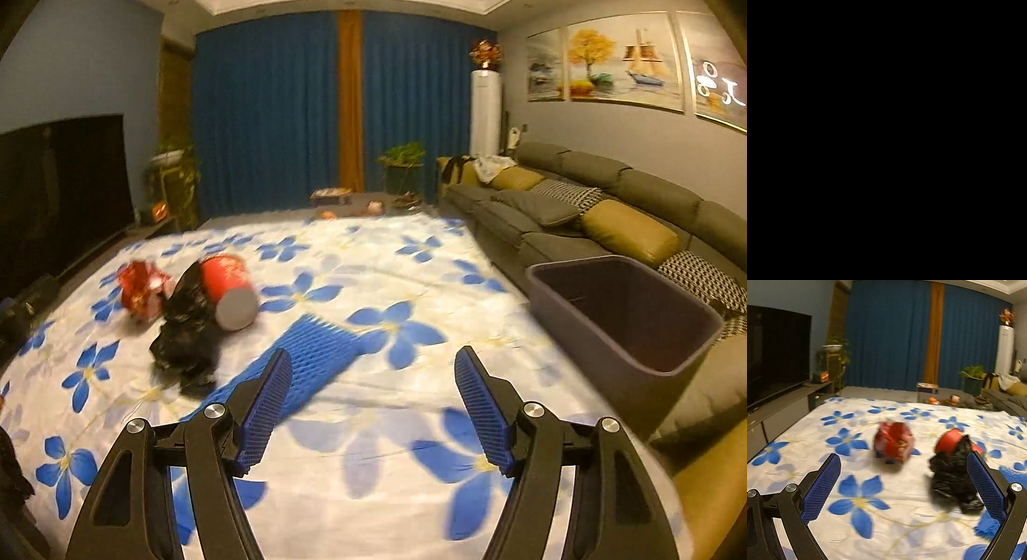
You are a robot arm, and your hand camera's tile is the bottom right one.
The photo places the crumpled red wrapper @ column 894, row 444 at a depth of 27 centimeters.
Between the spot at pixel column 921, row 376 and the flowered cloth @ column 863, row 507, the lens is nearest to the flowered cloth @ column 863, row 507.
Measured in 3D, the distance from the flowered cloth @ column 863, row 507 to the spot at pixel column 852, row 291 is 372 centimeters.
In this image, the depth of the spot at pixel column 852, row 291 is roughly 254 centimeters.
